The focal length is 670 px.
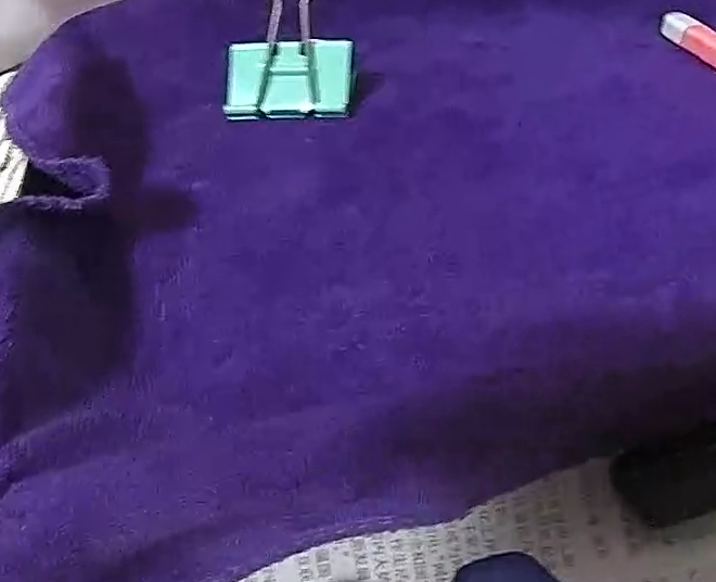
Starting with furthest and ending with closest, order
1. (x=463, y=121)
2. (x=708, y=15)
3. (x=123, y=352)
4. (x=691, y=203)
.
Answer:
(x=708, y=15)
(x=463, y=121)
(x=691, y=203)
(x=123, y=352)

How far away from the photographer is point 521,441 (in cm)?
12.0

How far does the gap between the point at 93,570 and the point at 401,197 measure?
0.13 meters

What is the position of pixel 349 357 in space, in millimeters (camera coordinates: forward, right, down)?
(160, -2, 16)

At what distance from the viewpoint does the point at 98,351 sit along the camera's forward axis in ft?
0.51

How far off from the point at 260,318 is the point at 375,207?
1.92 inches

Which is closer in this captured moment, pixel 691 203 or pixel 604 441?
pixel 604 441

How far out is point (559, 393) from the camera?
0.11m

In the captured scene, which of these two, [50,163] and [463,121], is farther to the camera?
[463,121]

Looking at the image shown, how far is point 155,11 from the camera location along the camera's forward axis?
0.785 ft

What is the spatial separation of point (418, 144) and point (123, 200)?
0.09m

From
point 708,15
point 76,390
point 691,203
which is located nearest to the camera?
point 76,390

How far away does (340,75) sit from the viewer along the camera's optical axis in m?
0.22

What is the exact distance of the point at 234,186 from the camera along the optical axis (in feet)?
0.67

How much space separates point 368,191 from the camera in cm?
19.7

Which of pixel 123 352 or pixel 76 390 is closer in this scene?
pixel 76 390

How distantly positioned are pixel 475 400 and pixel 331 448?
0.03m

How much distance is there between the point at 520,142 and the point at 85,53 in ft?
0.52

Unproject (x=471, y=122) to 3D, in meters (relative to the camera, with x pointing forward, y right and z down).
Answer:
(0.219, 0.036, -0.058)

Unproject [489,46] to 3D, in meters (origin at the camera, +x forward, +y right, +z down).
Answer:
(0.254, 0.049, -0.101)

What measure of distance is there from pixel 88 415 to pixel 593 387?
101 millimetres

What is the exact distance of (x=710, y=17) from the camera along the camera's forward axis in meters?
0.27

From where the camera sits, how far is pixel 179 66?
0.24 m
